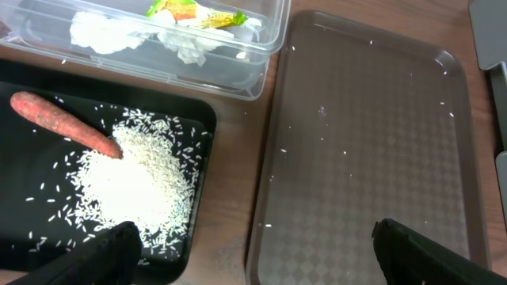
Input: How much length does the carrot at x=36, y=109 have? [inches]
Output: Roughly 4.8 inches.
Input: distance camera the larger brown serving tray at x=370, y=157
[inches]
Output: Roughly 13.6 inches.
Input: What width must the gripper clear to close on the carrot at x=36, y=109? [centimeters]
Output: Roughly 2.1 centimeters.
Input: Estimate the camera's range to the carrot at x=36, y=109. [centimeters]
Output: Roughly 26.4 centimeters.
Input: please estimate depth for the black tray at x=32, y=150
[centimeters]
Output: Roughly 27.4 centimeters.
